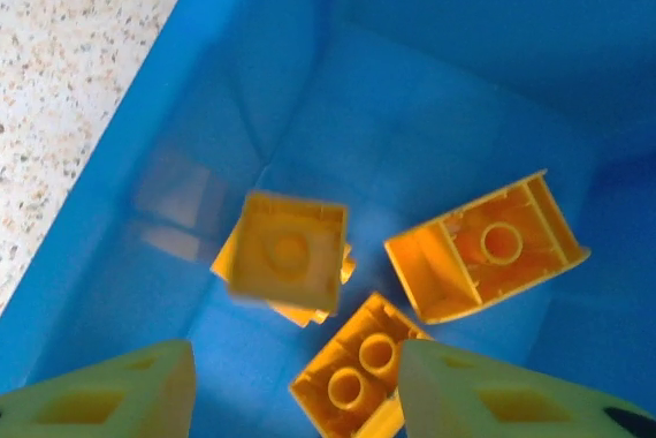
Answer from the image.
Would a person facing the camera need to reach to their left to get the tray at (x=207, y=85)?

No.

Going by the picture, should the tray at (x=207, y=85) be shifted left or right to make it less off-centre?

Right.

